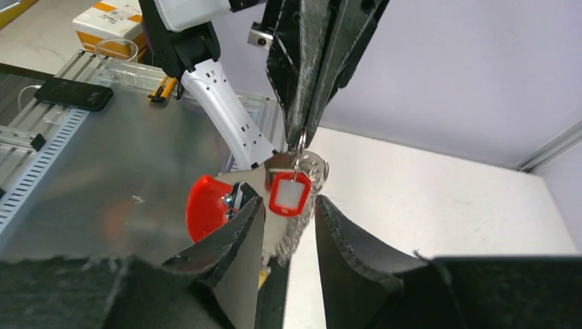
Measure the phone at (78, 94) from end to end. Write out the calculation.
Actual size: about 15.3 cm
Edges: (40, 88), (108, 100)
Apparent size = sqrt((108 - 40)^2 + (100 - 88)^2) = 69 px
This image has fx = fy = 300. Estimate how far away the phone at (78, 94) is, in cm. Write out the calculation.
Depth = focal length * actual size / apparent size = 300 * 15.3 / 69 = 66.5 cm
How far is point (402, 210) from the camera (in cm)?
68.3
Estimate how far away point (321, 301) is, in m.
0.536
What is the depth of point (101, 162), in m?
0.605
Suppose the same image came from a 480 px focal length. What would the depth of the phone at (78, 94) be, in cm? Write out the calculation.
Depth = focal length * actual size / apparent size = 480 * 15.3 / 69 = 106.4 cm
